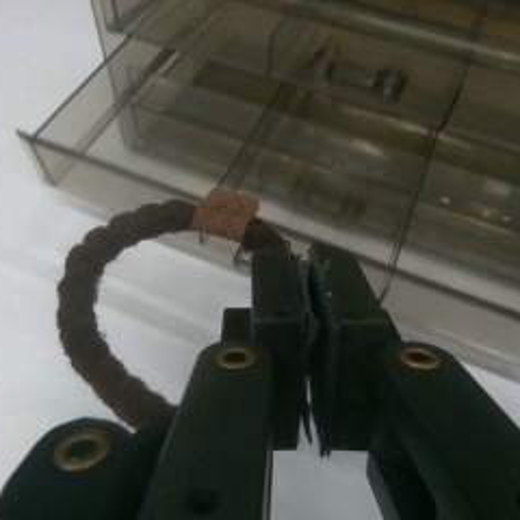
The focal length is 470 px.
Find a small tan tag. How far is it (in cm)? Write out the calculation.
Pixel: (224, 215)
Edge pixels: (197, 207), (250, 220)
Size in the image = sqrt((250 - 197)**2 + (220 - 207)**2) = 55 px
Real size ~ 1.2 cm
Distance = focal length * real size / size in the image = 470 * 1.2 / 55 = 10.3 cm
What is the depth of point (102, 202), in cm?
19.6
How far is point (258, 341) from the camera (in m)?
0.078
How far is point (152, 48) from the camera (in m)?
0.207
